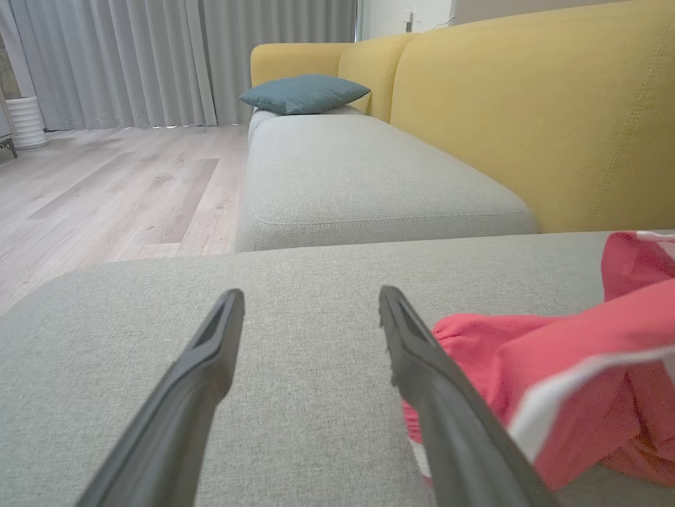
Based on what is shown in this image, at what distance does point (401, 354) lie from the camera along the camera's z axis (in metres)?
0.083

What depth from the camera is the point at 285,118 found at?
4.662ft

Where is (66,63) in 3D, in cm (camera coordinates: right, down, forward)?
(-245.9, -174.2, 290.3)

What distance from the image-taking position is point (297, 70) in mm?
2542

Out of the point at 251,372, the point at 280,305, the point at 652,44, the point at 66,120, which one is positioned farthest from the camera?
the point at 66,120

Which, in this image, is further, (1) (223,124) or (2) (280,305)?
(1) (223,124)

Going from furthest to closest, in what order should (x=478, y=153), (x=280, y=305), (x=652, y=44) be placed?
(x=478, y=153)
(x=652, y=44)
(x=280, y=305)

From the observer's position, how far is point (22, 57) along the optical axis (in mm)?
2767

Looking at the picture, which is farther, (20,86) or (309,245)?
(20,86)

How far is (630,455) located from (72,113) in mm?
4235

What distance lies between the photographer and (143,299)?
1.036 ft

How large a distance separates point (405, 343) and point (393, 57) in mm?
1685

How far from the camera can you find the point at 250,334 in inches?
10.71

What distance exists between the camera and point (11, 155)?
2287 mm

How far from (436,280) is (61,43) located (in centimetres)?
403.3

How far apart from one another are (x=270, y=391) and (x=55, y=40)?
4.072m

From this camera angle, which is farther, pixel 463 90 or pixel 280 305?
pixel 463 90

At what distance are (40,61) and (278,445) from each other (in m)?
4.186

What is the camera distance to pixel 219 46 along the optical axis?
10.237 ft

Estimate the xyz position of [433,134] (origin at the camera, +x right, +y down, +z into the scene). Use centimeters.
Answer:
(30.9, -38.6, 115.5)

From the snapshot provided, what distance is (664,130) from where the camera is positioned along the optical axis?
0.549 meters

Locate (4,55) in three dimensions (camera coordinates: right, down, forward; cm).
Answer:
(-243.3, -146.0, 225.9)

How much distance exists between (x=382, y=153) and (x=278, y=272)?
1.931 ft
